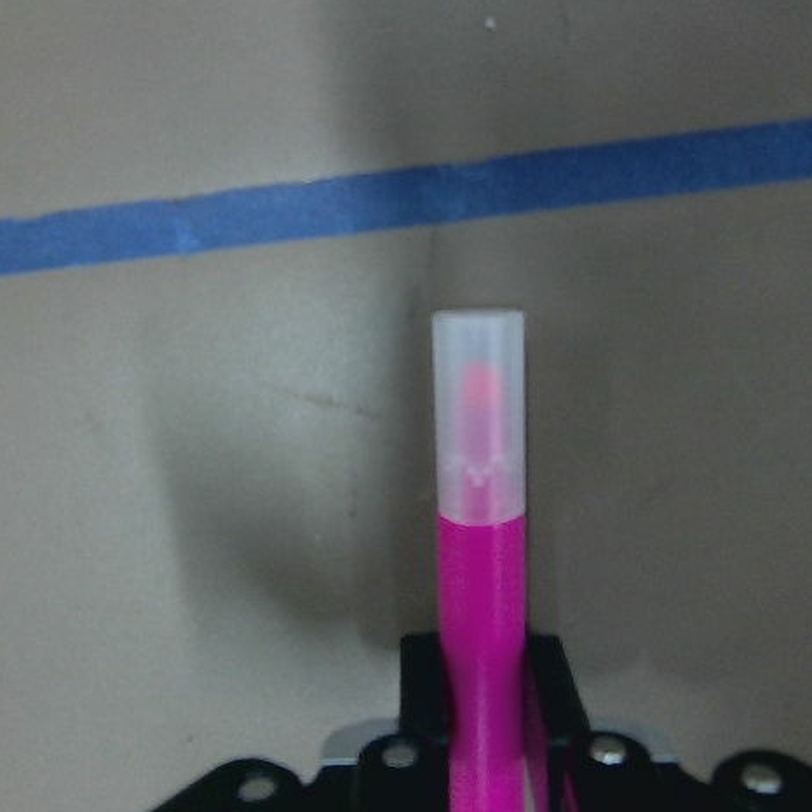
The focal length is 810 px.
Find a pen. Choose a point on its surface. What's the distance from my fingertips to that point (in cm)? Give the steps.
Where the fingertips would meet: pixel (480, 686), depth ~ 16.0 cm
Pen: pixel (476, 342), depth ~ 14.0 cm
Forward = object depth - fingertip depth = 14.0 - 16.0 = -2.0 cm
Right of the fingertips ~ -0.2 cm
Down from the fingertips ~ -6.7 cm
Distance = sqrt(forward**2 + right**2 + down**2) = sqrt((-2.0)**2 + (-0.2)**2 + (-6.7)**2) = 7.0 cm
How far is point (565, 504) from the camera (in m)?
0.154
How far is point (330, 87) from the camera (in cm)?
14.3
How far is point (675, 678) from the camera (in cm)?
15.7
